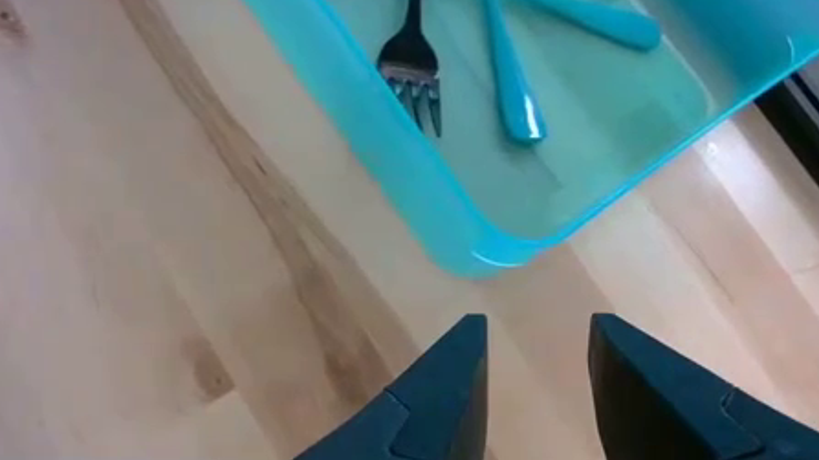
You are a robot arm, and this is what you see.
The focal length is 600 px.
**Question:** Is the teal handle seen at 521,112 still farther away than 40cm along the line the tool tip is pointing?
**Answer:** No.

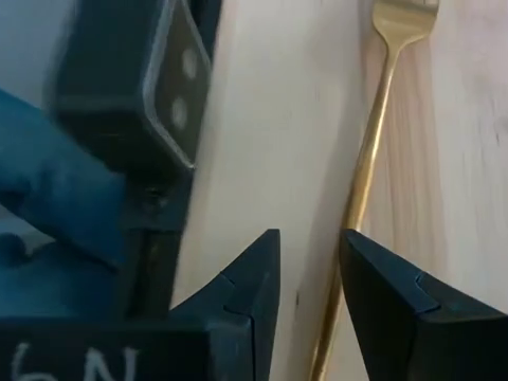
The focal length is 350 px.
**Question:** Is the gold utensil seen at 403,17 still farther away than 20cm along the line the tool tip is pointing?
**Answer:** No.

